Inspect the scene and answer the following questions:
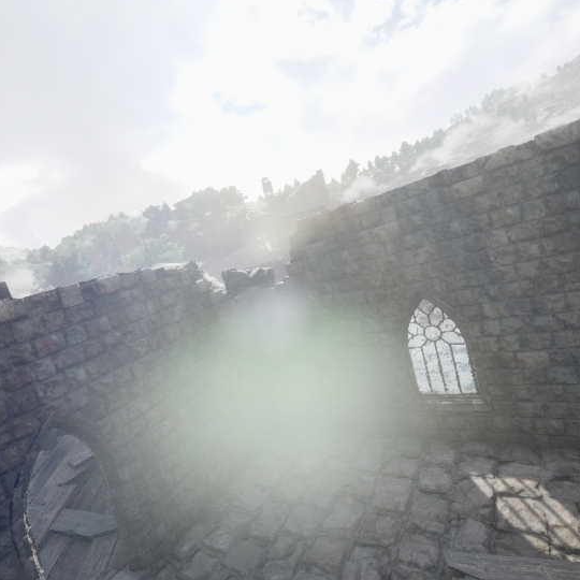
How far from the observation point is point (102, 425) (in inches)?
289

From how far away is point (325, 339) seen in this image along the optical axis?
35.9ft

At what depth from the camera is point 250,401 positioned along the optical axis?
11.3 m

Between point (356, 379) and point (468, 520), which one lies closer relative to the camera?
point (468, 520)

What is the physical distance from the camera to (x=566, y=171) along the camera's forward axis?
23.0 ft

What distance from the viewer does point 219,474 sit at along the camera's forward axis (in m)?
9.84

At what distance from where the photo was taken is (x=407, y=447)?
9.93 metres

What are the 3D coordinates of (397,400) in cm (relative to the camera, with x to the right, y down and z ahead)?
(306, 313, 1022)

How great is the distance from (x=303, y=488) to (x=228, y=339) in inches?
177

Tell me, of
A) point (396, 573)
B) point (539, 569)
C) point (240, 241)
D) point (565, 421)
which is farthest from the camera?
point (240, 241)

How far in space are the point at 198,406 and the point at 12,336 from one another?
15.9 feet

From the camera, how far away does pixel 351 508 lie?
8.31 m

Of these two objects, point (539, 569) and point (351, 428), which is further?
point (351, 428)

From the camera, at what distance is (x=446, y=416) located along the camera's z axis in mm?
9644

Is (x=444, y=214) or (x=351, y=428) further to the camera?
(x=351, y=428)

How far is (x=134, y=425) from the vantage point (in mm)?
7940

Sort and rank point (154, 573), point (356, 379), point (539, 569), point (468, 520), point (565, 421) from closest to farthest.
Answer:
point (539, 569) < point (468, 520) < point (154, 573) < point (565, 421) < point (356, 379)

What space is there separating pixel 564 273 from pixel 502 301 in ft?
4.17

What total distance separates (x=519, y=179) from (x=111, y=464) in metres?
10.7

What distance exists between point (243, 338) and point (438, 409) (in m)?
6.00

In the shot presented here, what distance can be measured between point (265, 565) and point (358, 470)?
3.23 metres

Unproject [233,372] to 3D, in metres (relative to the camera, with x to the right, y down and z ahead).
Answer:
(-1.78, 2.54, 10.78)

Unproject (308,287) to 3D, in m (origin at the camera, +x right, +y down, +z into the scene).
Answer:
(0.56, -0.10, 10.77)
